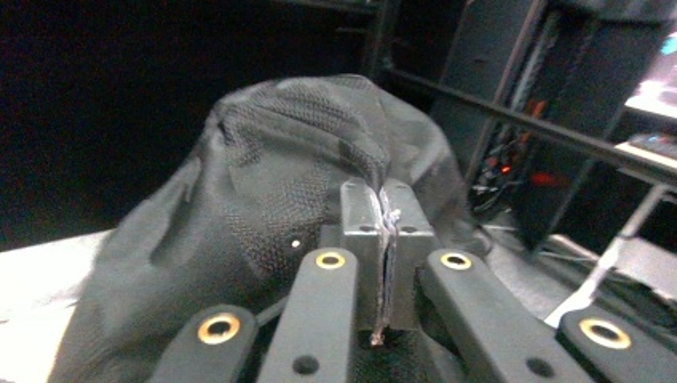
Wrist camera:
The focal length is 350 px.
**Question:** Estimate the camera's range to the spot at (486, 114). Use centimetres. Round it.
**Answer:** 106 cm

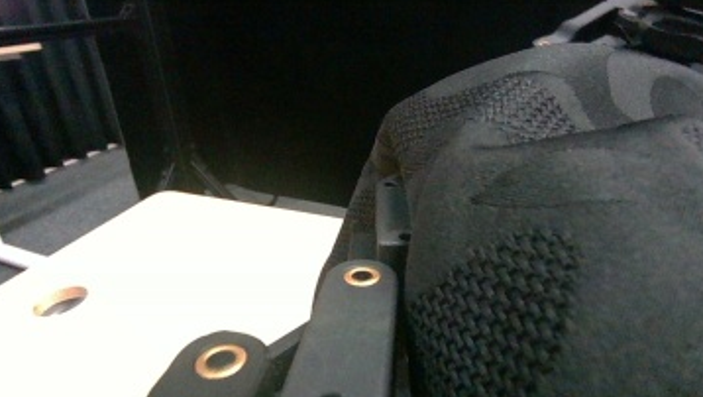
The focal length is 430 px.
**Question:** Estimate the camera's range to the spot at (629, 28). Use centimetres. Round it.
**Answer:** 18 cm

